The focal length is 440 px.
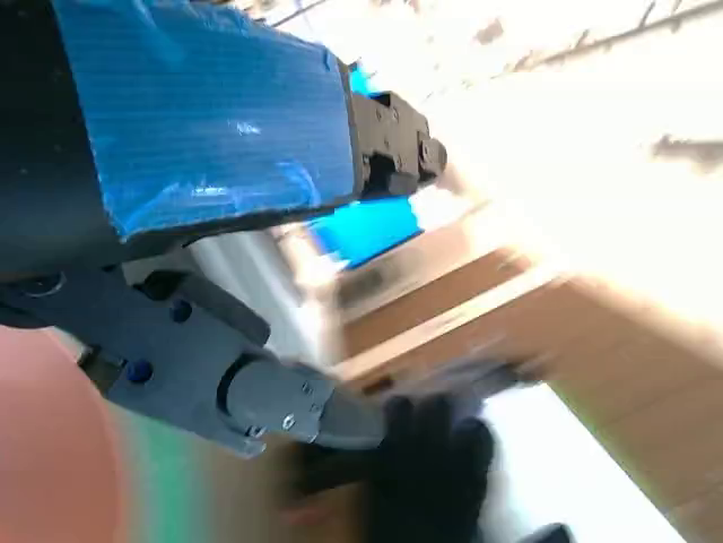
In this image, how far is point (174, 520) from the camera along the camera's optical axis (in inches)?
17.78

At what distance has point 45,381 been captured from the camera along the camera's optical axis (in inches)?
11.51

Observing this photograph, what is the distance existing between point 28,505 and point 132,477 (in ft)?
0.186

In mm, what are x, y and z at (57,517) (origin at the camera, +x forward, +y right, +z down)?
(265, -183, 147)

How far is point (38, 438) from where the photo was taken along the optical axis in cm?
28.7

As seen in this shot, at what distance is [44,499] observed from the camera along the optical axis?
0.270 meters

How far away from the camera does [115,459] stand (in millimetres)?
289

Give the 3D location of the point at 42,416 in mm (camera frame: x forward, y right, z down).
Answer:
(291, -211, 94)

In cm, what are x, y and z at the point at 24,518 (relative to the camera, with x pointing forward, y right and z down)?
(26.4, -20.1, 14.6)

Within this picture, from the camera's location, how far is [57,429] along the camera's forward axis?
11.47 inches

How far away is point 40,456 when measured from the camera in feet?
0.930

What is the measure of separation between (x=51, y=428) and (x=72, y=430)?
0.013m

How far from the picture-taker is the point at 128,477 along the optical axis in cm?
28.7

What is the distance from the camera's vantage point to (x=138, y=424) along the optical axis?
0.474m
